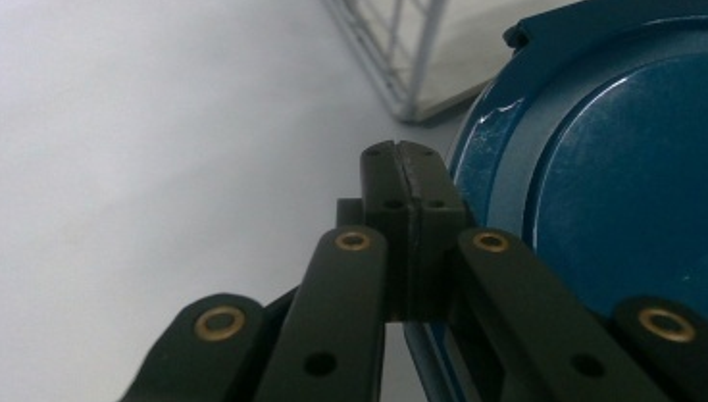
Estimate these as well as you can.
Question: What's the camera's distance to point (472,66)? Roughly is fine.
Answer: 16 cm

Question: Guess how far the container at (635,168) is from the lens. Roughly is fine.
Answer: 10 cm

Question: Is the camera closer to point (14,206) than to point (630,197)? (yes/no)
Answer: no

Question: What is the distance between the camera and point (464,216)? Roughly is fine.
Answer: 8 cm

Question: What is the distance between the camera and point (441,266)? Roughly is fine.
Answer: 8 cm

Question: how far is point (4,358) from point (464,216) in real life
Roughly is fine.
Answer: 16 cm

